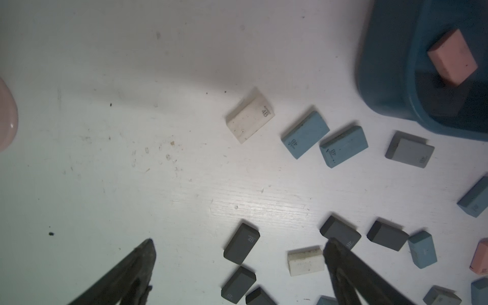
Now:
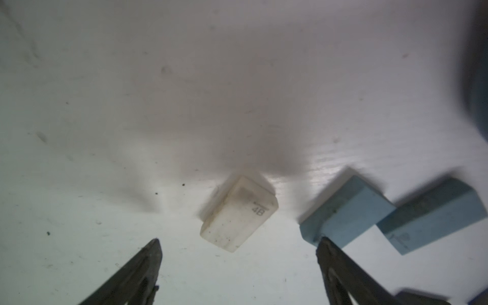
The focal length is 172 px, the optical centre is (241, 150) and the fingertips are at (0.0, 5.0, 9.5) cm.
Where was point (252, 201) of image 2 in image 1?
[263, 105]
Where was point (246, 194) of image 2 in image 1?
[261, 101]
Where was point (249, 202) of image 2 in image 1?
[262, 105]
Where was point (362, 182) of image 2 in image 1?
[317, 113]
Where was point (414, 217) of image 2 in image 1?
[337, 139]
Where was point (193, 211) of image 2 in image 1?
[222, 113]
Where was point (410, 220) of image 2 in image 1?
[335, 141]
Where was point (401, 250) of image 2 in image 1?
[331, 164]
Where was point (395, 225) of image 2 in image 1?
[329, 143]
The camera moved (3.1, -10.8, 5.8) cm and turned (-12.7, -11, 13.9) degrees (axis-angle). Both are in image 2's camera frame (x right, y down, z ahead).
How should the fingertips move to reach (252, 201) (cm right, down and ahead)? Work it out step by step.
In image 1: (263, 105)
Lens distortion: small
With the camera's turn undone = (263, 105) rotated by (12.7, 11, -13.9) degrees = (283, 49)
Shift in y = 49 − 201 = -152 px
Pixels from centre = 49 − 150 = -101 px
Depth = (focal length × move down − pixels from centre × move ahead) ÷ shift = (172 × (-10.8) − (-101) × 5.8) ÷ (-152) = (-1857.6 − (-585.8)) ÷ (-152) = -1271.8 ÷ (-152) = 8.4 cm
Right of the camera ≈ 0.5 cm
Down from the camera ≈ 2.3 cm
From the fingertips = (right, down, depth) − fingertips = (0.5, 2.3, 8.4) − (0.0, 5.0, 9.5) = (0.5, -2.7, -1.1) cm
If I closed now, would that point be between the fingertips? no
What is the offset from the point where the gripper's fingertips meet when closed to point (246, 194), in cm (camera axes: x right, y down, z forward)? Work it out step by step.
In image 1: (261, 101)
Lens distortion: small
With the camera's turn undone = (261, 101) rotated by (12.7, 11, -13.9) degrees = (280, 45)
Shift in y = 45 − 194 = -149 px
Pixels from centre = 45 − 150 = -105 px
Depth = (focal length × move down − pixels from centre × move ahead) ÷ shift = (172 × (-10.8) − (-105) × 5.8) ÷ (-149) = (-1857.6 − (-609)) ÷ (-149) = -1248.6 ÷ (-149) = 8.4 cm
Right of the camera ≈ 0.3 cm
Down from the camera ≈ 2.0 cm
From the fingertips = (right, down, depth) − fingertips = (0.3, 2.0, 8.4) − (0.0, 5.0, 9.5) = (0.3, -3.0, -1.1) cm
If I closed now, would that point be between the fingertips? no
